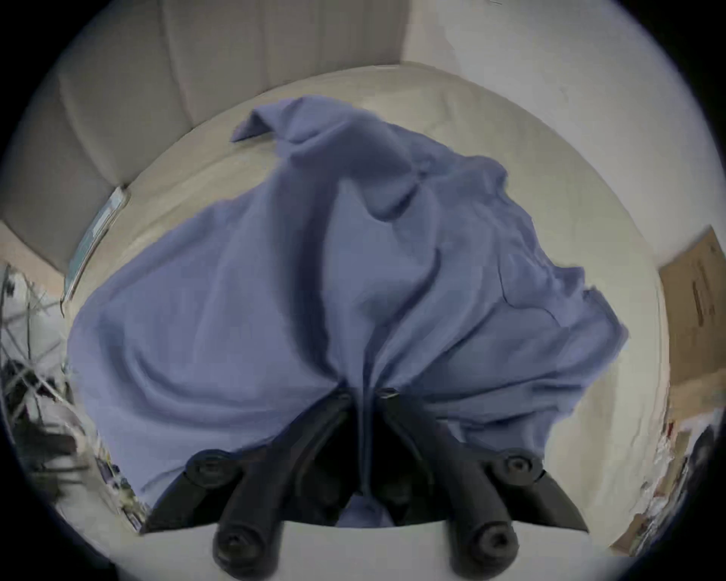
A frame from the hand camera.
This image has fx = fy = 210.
distance from the surface at (441, 233) to the surface at (509, 202): 10.4 centimetres.
closer to camera (the surface at (451, 176) vs the surface at (180, 256)): The surface at (180, 256).
the surface at (509, 202) observed depth: 16.6 centimetres.
viewer distance to the surface at (447, 378): 11.8 centimetres.
farther from camera (the surface at (418, 116) vs the surface at (441, 233)): The surface at (418, 116).
depth at the surface at (399, 234): 13.1 centimetres.
